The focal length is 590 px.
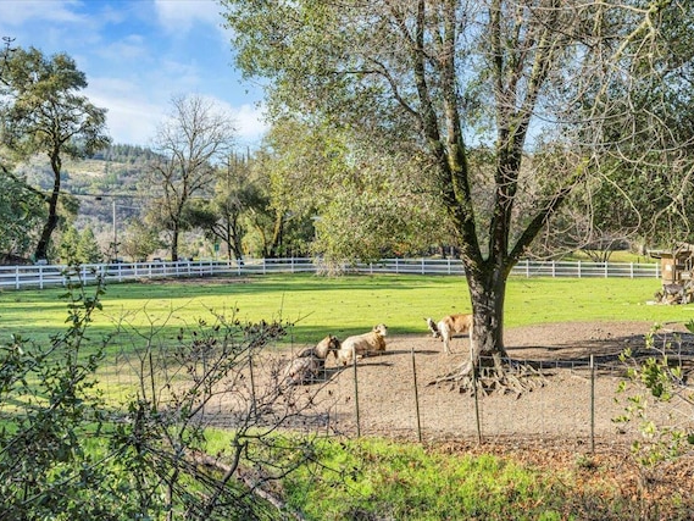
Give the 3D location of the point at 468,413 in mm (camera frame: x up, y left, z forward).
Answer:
(-1926, -1542, 7450)

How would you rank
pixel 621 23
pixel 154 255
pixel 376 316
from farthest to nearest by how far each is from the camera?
1. pixel 154 255
2. pixel 376 316
3. pixel 621 23

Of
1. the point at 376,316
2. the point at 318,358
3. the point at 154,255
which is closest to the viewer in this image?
the point at 318,358

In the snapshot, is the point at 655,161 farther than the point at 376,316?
No

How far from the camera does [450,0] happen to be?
6.88m

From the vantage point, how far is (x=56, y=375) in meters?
2.47

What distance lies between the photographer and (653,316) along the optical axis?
15.2 meters

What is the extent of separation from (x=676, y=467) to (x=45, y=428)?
574cm

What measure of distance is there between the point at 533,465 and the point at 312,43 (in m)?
5.42

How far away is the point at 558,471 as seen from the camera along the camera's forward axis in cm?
564

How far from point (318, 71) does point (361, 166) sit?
51.2 inches

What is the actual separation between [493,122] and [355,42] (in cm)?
202

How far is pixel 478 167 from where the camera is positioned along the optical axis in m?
8.34

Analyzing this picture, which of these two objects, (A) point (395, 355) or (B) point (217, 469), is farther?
(A) point (395, 355)

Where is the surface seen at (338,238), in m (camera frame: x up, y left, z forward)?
(0.30, 0.11, 7.98)

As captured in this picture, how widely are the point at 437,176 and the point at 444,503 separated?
4.13 meters

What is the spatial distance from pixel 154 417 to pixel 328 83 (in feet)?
19.7

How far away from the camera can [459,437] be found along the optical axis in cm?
665

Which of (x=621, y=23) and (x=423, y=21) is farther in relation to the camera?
(x=423, y=21)

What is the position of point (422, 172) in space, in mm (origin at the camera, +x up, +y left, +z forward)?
(1130, -975, 7601)

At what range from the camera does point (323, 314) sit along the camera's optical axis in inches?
659

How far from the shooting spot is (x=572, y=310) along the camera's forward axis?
56.0 ft

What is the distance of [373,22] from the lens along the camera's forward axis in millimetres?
7144
